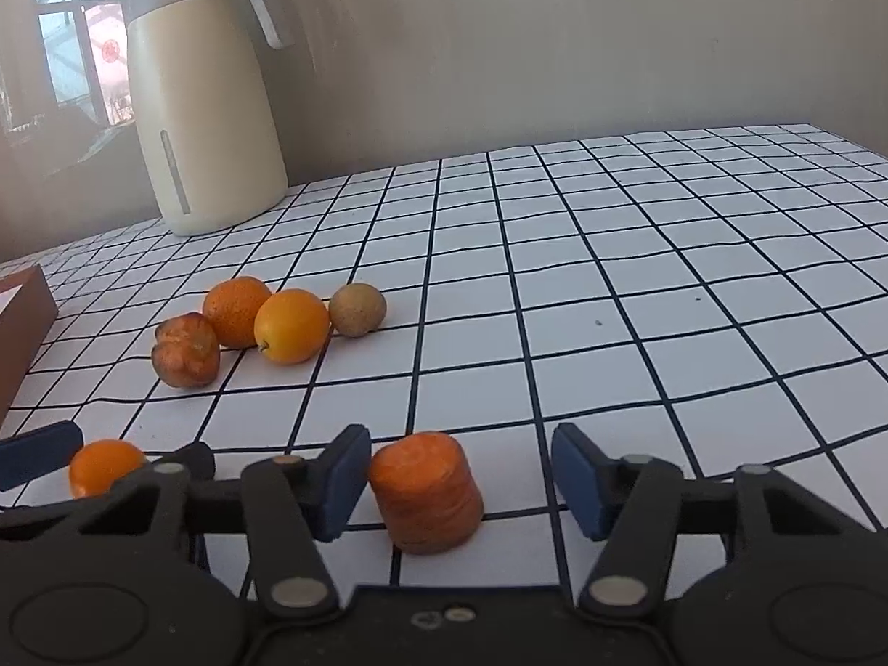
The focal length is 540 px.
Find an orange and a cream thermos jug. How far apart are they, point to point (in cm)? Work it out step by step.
Orange: pixel (294, 325), depth ~ 23.3 cm
Cream thermos jug: pixel (205, 126), depth ~ 41.4 cm
Offset across the image ~ 22.3 cm
Depth offset = 41.4 - 23.3 = 18.1 cm
Distance = sqrt(offset across the image**2 + depth offset**2) = sqrt(22.3**2 + 18.1**2) = 28.7 cm
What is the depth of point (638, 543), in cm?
6.7
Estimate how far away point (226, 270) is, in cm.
37.0
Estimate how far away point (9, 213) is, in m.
0.58
